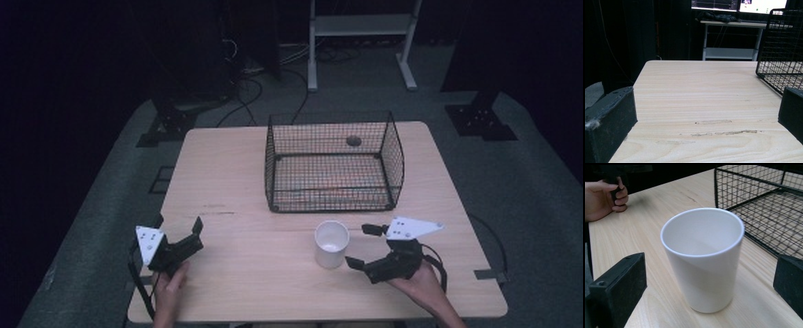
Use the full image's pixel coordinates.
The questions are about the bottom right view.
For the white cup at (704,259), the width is 6.4 centimetres.
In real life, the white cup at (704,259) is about 11.5 centimetres long.
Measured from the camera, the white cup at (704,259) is 11.1 centimetres away.
